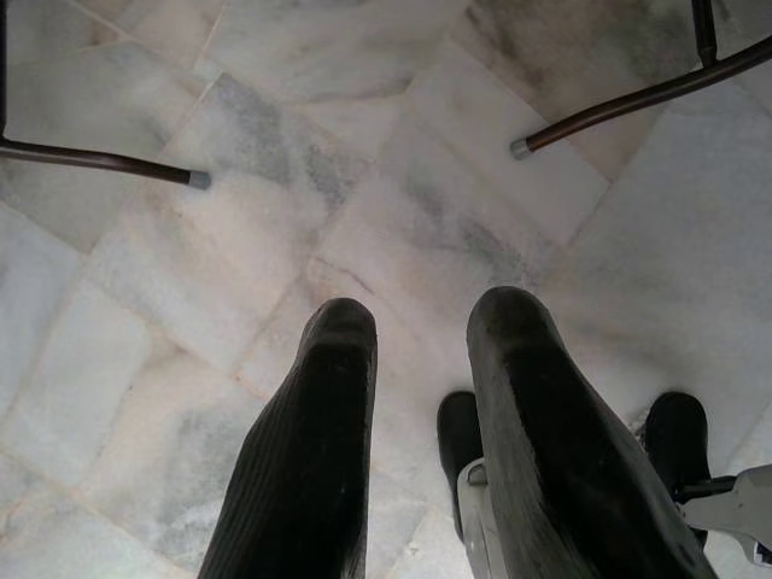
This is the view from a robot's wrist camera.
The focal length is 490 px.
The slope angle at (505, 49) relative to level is 0°.
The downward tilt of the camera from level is 83°.
